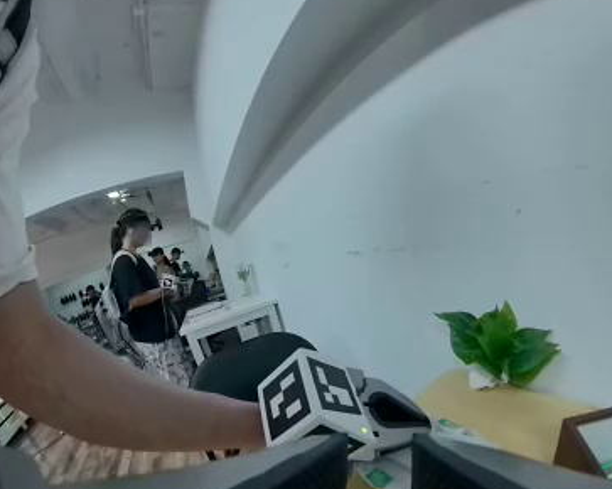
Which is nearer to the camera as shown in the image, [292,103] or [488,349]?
[488,349]

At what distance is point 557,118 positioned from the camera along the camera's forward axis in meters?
0.229

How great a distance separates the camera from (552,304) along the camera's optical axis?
25.0 cm

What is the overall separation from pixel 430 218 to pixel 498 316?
22.2 centimetres

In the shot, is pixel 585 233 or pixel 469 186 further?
pixel 469 186

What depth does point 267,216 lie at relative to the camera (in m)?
1.475

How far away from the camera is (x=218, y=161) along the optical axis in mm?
1627

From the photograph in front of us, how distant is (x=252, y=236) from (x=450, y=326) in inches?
66.33

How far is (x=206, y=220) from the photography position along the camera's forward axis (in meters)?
3.177

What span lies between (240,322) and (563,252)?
66.23 inches

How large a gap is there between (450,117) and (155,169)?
3385mm

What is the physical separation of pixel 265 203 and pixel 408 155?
105.4 centimetres

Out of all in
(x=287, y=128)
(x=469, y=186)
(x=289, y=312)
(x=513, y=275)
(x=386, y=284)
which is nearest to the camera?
(x=513, y=275)

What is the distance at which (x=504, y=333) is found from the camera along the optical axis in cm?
29.8

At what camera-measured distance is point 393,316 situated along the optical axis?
607mm

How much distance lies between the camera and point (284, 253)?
1331 millimetres

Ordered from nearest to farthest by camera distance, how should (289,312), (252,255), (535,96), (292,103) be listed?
(535,96)
(292,103)
(289,312)
(252,255)

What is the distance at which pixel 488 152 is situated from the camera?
33.1 cm

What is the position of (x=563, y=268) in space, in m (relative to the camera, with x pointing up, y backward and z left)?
(-0.012, -0.236, -0.341)

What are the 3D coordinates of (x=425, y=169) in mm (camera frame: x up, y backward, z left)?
(150, -450, -215)

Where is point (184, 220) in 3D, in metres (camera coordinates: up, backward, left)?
(0.519, -5.009, 2.311)

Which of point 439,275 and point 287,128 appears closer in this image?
point 439,275

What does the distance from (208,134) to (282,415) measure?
214.1 centimetres
